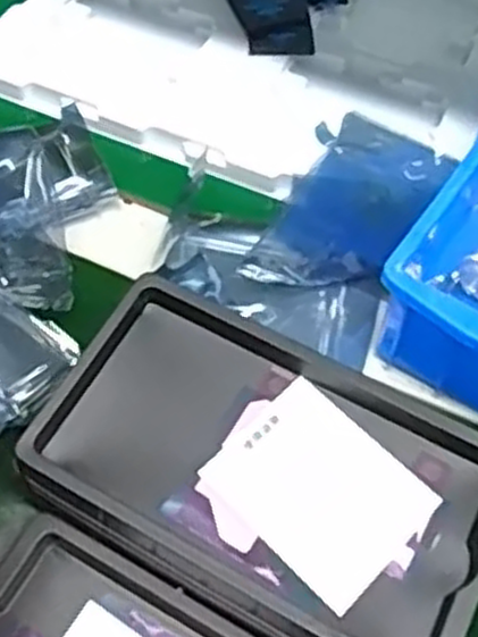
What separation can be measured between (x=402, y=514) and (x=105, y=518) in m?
0.104

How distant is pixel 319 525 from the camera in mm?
311

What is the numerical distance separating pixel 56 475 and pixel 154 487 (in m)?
0.035

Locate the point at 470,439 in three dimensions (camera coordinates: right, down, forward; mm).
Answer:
(84, 43, 323)

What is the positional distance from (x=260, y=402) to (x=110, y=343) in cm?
6.2

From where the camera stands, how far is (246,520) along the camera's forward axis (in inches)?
12.19

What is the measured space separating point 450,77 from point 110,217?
0.211m

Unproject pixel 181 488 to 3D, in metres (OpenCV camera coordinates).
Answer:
(-0.021, 0.061, 0.314)

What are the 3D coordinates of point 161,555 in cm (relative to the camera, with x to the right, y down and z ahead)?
(-2.6, 8.0, 29.9)

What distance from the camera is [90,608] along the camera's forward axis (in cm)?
32.1

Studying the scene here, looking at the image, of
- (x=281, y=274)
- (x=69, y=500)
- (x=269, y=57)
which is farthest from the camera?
(x=269, y=57)

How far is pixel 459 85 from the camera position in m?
0.482

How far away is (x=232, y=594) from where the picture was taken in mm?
292

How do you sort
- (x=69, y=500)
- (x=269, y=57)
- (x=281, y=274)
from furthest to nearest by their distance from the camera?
(x=269, y=57)
(x=281, y=274)
(x=69, y=500)

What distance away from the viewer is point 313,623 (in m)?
0.284

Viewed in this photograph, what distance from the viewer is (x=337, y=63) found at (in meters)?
0.486

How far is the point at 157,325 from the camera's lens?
0.354 metres

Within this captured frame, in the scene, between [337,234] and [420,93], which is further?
[420,93]

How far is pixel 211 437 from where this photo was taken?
1.061ft

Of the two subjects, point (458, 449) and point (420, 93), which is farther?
point (420, 93)

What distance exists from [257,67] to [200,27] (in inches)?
1.83
